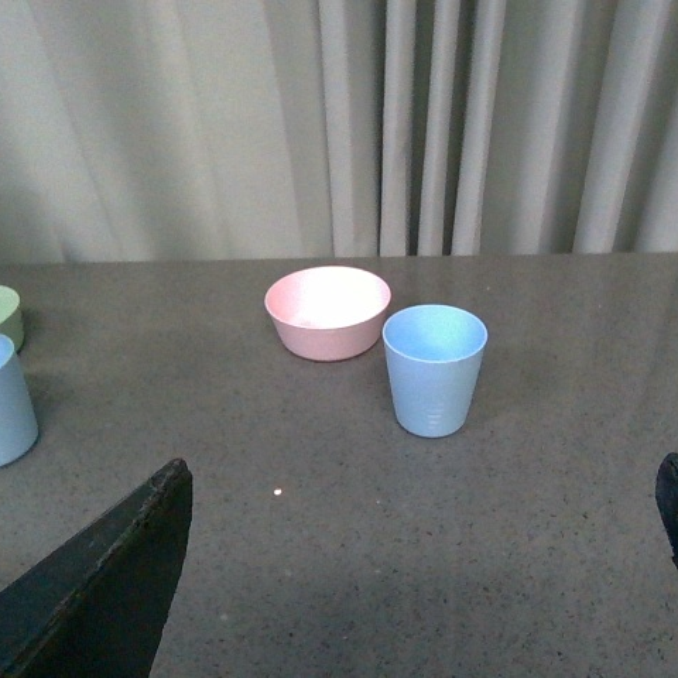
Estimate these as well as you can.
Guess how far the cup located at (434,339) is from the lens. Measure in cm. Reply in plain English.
In this image, the depth of the cup located at (434,339) is roughly 45.4 cm.
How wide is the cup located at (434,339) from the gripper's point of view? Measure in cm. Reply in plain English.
Edge to edge, the cup located at (434,339) spans 6.4 cm.
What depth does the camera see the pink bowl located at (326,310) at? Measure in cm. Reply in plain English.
From the viewpoint of this photo, the pink bowl located at (326,310) is 59.6 cm away.
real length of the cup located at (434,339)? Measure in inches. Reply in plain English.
The physical length of the cup located at (434,339) comes to roughly 4.1 in.
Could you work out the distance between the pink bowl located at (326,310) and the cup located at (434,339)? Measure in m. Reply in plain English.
In the real scene, the pink bowl located at (326,310) and the cup located at (434,339) are separated by 0.176 m, point to point.
